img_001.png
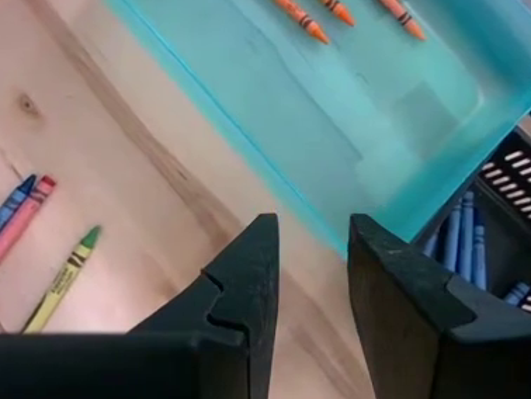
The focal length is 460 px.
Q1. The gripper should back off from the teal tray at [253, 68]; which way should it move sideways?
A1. right

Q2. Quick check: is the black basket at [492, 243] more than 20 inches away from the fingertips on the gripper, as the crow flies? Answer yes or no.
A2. no

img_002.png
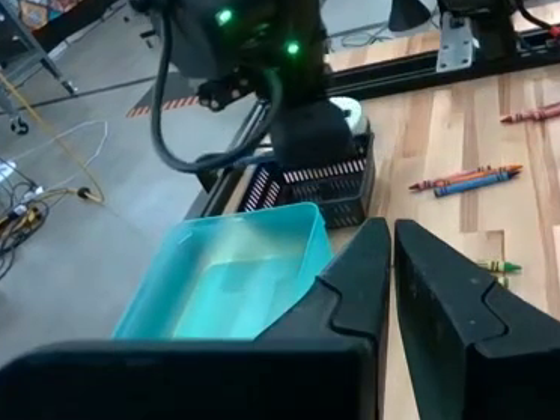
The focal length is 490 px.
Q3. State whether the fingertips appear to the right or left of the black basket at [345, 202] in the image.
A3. right

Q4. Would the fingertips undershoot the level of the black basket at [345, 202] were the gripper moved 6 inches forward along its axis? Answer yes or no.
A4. yes

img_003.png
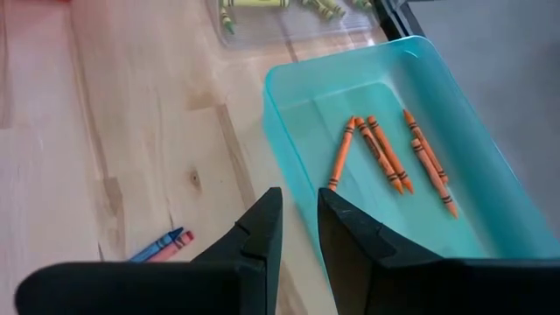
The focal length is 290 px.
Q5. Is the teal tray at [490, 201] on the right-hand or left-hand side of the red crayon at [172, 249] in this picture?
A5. right

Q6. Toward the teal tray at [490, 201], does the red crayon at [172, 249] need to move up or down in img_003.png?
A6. up

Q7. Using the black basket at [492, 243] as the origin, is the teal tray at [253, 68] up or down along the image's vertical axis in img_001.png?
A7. up

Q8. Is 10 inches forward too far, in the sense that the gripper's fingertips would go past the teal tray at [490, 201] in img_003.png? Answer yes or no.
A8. yes

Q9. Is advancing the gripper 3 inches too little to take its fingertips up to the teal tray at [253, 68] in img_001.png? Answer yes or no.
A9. yes

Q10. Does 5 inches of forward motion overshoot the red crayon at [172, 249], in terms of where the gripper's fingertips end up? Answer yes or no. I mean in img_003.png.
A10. yes

